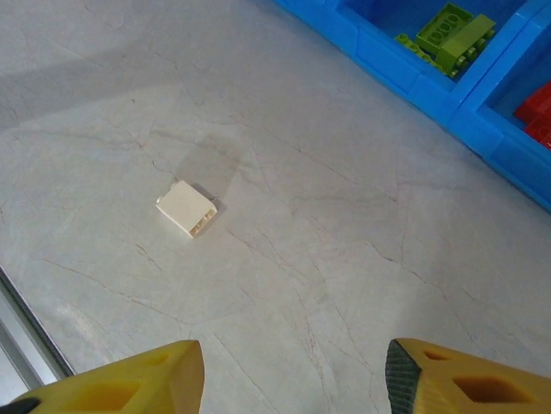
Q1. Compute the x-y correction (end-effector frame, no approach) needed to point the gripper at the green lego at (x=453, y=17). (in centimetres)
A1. 16.7 centimetres right; 9.9 centimetres up

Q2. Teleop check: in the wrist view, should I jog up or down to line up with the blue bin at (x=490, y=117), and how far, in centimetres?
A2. 2.3 centimetres up

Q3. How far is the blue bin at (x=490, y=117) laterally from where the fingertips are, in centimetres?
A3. 15.2 centimetres right

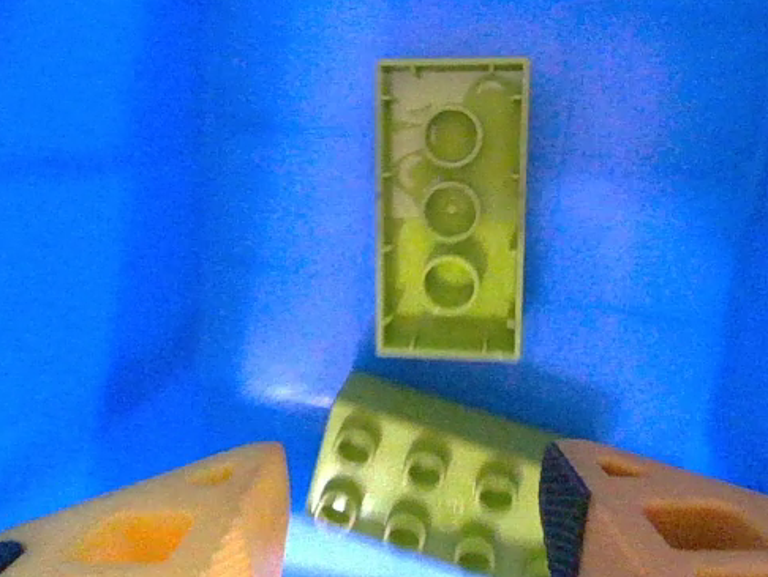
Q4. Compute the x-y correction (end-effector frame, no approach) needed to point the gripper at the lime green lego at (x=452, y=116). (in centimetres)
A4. 0.8 centimetres right; 3.9 centimetres up

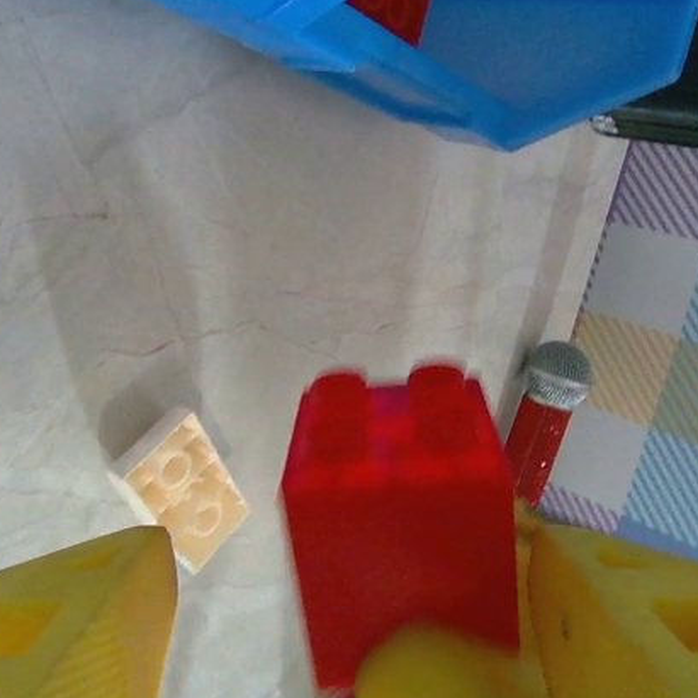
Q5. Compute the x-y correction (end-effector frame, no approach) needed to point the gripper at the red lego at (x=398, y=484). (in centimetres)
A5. 0.6 centimetres right; 1.6 centimetres up

